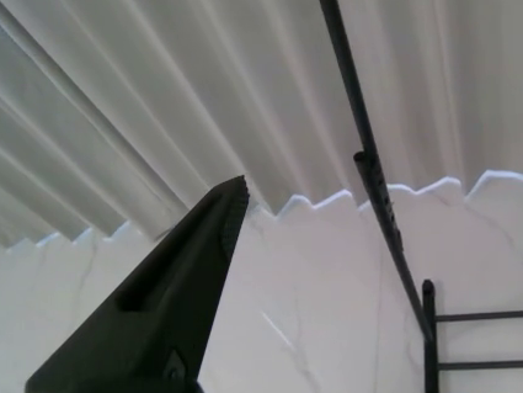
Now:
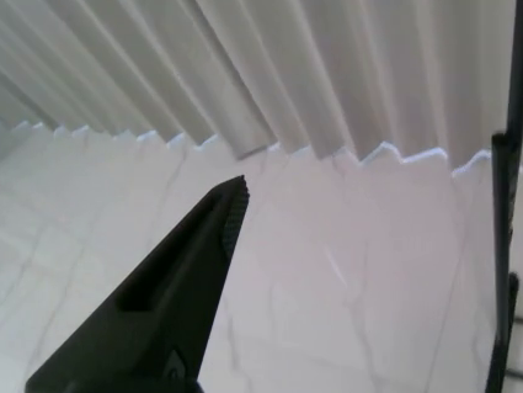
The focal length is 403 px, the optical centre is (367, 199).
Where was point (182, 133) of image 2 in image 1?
[90, 228]
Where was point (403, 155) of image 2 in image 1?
[313, 203]
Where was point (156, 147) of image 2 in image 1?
[62, 247]
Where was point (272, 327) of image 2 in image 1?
[217, 392]
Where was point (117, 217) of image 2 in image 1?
[26, 329]
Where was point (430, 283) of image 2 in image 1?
[359, 309]
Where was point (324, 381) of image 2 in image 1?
out of view
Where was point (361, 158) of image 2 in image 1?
[275, 213]
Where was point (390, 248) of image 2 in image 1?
[317, 287]
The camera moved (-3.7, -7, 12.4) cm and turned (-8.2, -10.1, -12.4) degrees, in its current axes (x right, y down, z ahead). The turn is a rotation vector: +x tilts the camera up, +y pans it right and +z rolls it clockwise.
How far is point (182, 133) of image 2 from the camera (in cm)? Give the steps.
In image 1: (90, 228)
Lens distortion: small
Without the rotation = (90, 228) rotated by (8.2, 10.1, 12.4) degrees = (188, 123)
Parallax in y = 123 − 133 = -10 px
Pixels from centre = 123 − 199 = -76 px
Depth = (focal length × move down − pixels from centre × move ahead) / parallax = (403 × (-7) − (-76) × 12.4) / (-10) = (-2821 − (-942.4)) / (-10) = -1878.6 / (-10) = 187.9 cm
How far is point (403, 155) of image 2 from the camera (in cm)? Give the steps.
In image 1: (313, 203)
Lens distortion: small
Without the rotation = (313, 203) rotated by (8.2, 10.1, 12.4) degrees = (390, 141)
Parallax in y = 141 − 155 = -14 px
Pixels from centre = 141 − 199 = -58 px
Depth = (focal length × move down − pixels from centre × move ahead) / parallax = (403 × (-7) − (-58) × 12.4) / (-14) = (-2821 − (-719.2)) / (-14) = -2101.8 / (-14) = 150.1 cm
